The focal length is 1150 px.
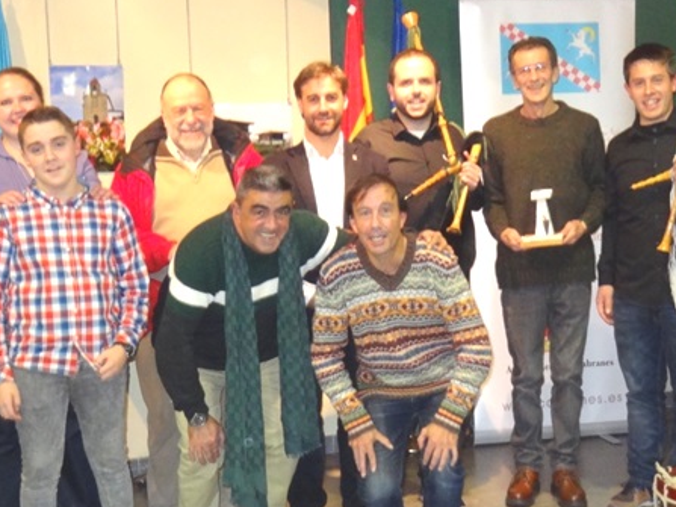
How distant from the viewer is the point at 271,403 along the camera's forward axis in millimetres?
3633

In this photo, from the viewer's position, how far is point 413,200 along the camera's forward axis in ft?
13.3

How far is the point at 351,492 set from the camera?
3.99 metres

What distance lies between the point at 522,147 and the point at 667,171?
0.52m

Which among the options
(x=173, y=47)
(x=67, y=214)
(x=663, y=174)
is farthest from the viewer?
(x=173, y=47)

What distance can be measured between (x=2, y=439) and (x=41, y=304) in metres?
0.61

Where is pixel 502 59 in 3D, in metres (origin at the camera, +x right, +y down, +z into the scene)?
(0.76, -0.89, 5.26)

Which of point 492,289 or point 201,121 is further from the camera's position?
point 492,289

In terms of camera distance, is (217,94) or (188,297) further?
(217,94)

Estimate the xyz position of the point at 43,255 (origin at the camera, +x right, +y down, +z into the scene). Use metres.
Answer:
(-0.84, 0.01, 3.32)

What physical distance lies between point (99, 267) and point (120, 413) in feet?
1.52

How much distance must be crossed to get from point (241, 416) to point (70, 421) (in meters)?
0.66

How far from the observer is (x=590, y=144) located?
414cm

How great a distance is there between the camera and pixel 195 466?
363 cm

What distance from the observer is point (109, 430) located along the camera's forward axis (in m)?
3.48

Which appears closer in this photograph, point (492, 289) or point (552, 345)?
point (552, 345)

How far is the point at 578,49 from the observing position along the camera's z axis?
5.36 metres

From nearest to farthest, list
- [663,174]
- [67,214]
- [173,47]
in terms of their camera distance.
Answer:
[67,214] < [663,174] < [173,47]

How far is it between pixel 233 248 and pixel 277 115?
1.83 metres

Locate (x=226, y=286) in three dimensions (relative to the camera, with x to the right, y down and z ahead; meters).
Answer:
(-0.33, 0.10, 3.46)

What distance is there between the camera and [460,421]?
336cm

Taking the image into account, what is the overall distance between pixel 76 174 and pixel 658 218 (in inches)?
78.1

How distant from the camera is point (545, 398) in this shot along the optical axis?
17.4 feet
